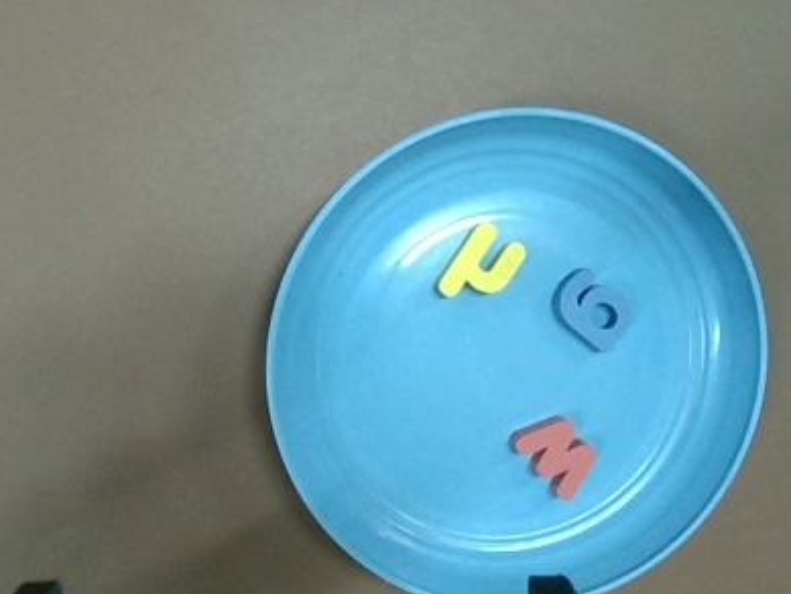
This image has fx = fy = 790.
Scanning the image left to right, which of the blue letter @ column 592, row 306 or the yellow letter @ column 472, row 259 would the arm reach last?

The blue letter

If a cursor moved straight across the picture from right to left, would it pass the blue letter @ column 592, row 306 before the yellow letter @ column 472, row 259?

Yes

